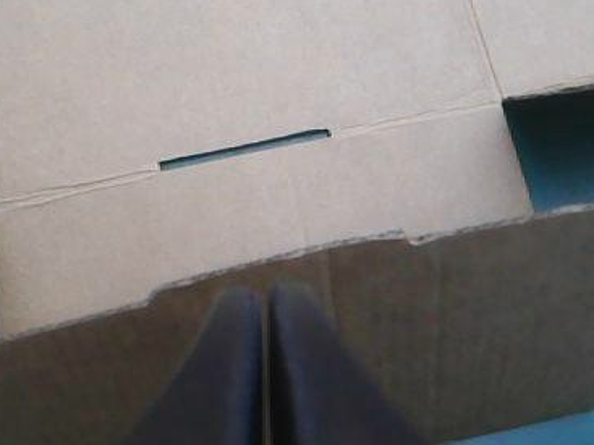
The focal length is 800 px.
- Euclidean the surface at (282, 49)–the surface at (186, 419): 213 mm
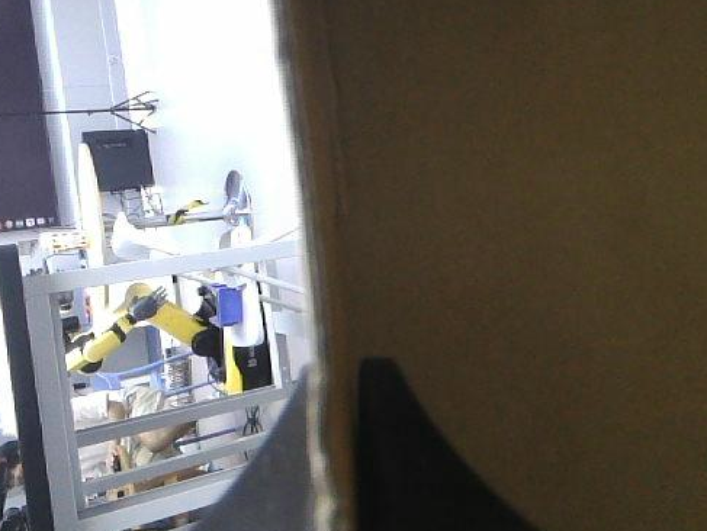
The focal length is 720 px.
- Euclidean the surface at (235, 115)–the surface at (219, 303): 1363 mm
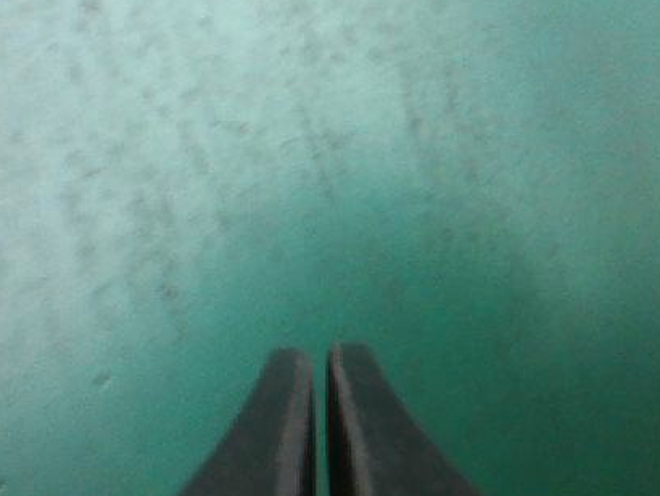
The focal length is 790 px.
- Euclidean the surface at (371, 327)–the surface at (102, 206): 95 mm
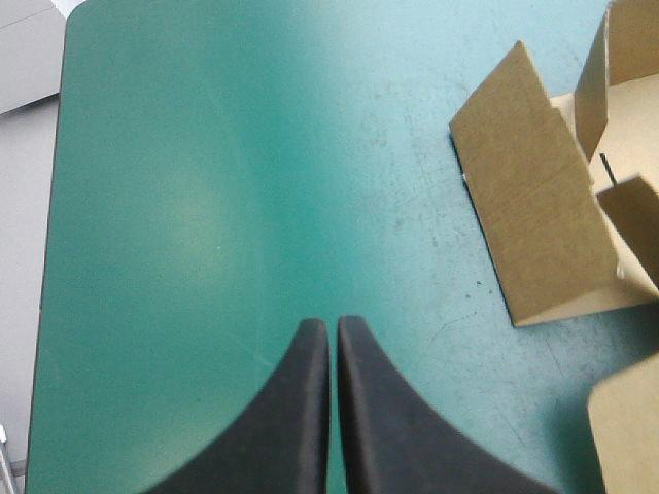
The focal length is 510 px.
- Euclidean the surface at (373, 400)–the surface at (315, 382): 11 mm
